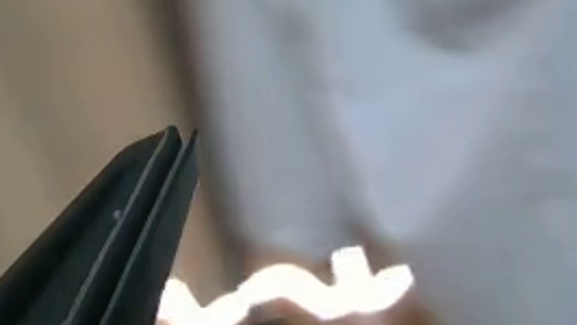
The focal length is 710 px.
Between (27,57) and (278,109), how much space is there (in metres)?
0.28

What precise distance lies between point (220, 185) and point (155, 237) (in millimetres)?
794

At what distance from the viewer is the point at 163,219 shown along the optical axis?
0.18 metres

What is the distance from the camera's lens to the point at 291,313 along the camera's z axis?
1.09 m

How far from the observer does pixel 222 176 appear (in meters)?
0.94

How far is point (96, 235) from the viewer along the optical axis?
0.520 ft

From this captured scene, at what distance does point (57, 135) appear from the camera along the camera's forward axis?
89.9 centimetres

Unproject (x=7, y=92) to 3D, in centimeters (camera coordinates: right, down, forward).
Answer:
(-31.3, -8.0, 86.0)

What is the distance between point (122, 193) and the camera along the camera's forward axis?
171 millimetres

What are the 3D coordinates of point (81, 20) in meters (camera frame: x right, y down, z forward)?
(-0.219, -0.154, 0.809)

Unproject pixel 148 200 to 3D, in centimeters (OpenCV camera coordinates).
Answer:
(-3.2, 0.9, 17.2)

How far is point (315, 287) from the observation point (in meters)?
1.08

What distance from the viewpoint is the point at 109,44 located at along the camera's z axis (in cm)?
82.9

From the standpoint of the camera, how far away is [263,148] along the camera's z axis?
85.8cm
